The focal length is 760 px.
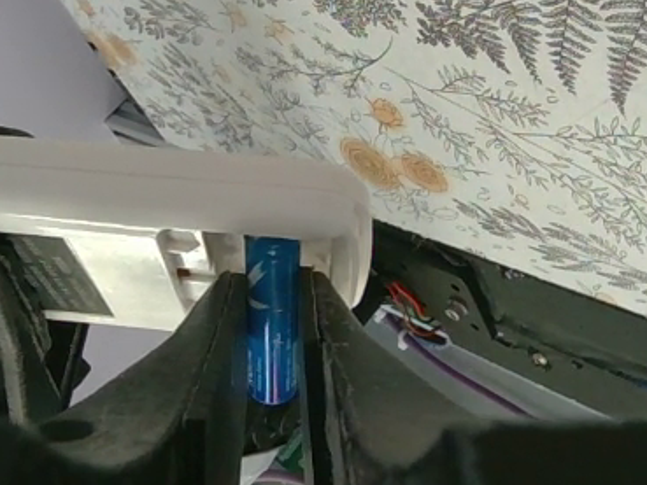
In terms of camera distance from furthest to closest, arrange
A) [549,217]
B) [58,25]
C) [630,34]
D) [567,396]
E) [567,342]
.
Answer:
[58,25] → [567,396] → [567,342] → [549,217] → [630,34]

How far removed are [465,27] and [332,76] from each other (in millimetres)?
100

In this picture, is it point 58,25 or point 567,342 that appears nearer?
point 567,342

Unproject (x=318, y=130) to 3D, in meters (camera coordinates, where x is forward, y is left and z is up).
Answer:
(0.419, 0.003, 0.063)

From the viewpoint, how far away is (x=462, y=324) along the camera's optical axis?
0.483 meters

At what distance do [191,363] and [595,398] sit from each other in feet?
1.299

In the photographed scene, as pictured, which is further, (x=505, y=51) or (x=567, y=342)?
(x=567, y=342)

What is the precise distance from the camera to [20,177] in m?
0.122

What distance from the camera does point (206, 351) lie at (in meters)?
0.099

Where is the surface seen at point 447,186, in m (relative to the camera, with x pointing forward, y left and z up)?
(0.376, -0.060, 0.028)

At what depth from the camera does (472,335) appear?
48.6 cm

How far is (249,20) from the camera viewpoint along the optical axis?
1.223 ft

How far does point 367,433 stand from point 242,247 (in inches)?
2.70

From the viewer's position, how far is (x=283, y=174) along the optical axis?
12.4 centimetres

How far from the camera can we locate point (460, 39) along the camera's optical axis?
28.3 centimetres

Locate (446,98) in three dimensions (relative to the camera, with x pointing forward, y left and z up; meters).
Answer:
(0.320, -0.051, 0.061)

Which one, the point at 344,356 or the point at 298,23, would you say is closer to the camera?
the point at 344,356

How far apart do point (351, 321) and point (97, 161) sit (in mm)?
49

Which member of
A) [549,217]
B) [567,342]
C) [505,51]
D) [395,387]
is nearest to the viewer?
[395,387]

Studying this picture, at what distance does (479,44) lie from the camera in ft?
0.915

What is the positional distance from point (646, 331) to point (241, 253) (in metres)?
0.280

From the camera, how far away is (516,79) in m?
0.281

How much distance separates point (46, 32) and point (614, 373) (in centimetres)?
50.5
